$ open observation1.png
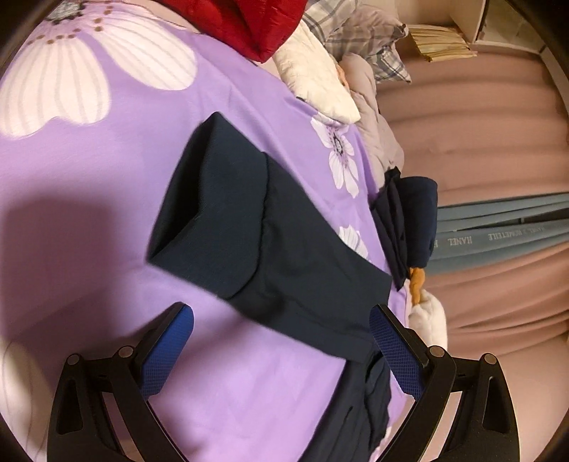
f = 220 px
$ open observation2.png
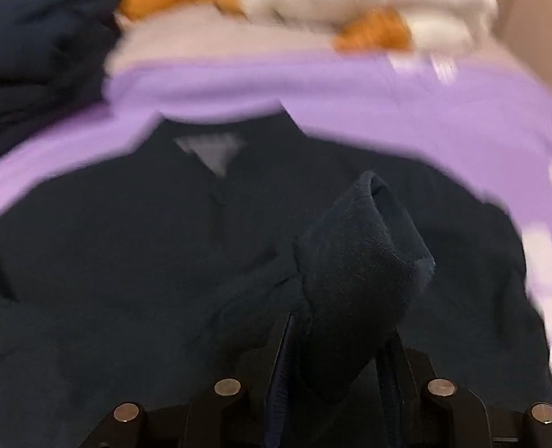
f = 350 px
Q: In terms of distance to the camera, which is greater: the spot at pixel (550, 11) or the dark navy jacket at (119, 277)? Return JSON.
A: {"answer": "spot at pixel (550, 11)"}
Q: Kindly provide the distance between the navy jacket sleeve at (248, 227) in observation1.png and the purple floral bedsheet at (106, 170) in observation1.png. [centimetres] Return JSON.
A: {"answer_cm": 9.5}
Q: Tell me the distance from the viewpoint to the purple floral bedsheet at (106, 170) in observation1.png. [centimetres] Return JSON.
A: {"answer_cm": 7.4}
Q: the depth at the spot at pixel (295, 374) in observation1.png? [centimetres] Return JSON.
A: {"answer_cm": 17.1}
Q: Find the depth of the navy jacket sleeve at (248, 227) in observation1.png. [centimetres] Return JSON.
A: {"answer_cm": 14.3}
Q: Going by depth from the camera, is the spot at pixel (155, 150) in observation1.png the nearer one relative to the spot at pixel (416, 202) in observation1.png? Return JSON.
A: {"answer": true}
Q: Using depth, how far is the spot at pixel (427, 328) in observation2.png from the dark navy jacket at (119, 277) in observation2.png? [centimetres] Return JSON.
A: {"answer_cm": 25.0}
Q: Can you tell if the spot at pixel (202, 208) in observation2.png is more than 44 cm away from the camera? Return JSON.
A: {"answer": false}
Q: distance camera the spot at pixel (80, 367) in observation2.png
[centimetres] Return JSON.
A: {"answer_cm": 20.8}
